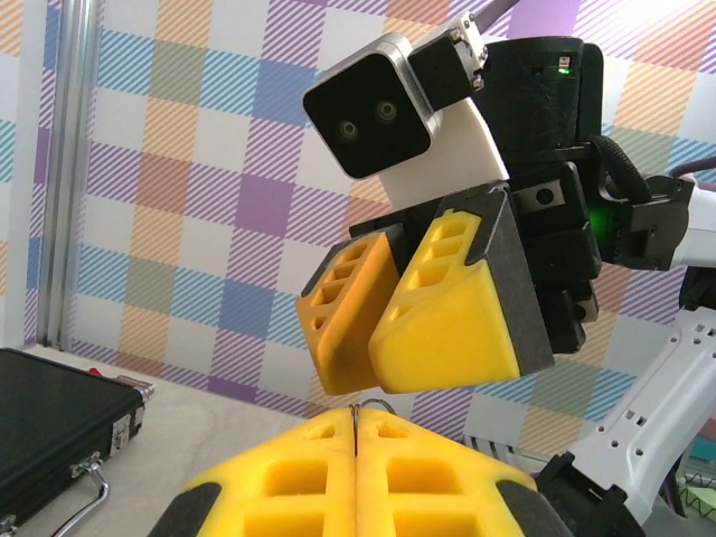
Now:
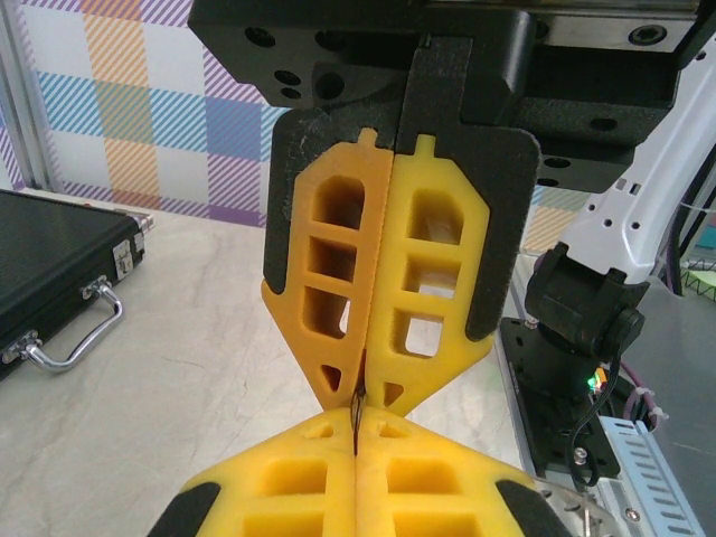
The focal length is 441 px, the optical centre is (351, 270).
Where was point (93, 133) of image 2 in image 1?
[115, 299]
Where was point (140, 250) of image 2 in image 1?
[138, 424]
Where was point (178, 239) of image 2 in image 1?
[175, 413]
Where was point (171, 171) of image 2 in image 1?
[180, 341]
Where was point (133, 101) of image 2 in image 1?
[160, 275]
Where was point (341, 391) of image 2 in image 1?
moved
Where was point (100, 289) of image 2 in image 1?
[90, 467]
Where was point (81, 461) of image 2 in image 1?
out of view
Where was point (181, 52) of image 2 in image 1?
[212, 241]
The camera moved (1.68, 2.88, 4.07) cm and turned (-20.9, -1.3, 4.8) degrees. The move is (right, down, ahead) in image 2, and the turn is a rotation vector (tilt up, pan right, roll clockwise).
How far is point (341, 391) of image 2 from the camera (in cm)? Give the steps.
In image 1: it moved, so can't triangulate
Depth by eye ≈ 9.5 cm
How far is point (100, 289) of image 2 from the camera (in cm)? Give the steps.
In image 1: (90, 467)
Lens distortion: small
Without the rotation = (90, 467) rotated by (20.9, 1.3, -4.8) degrees = (136, 311)
Disparity in x = 136 - 100 = 36 px
Pixels from centre = 136 - 351 = -215 px
Depth = (focal length * move right - pixels from centre * move ahead) / disparity = (441 * 1.68 - (-215) * 4.07) / 36 = (740.88 - (-875.05)) / 36 = 1615.93 / 36 = 44.9 cm
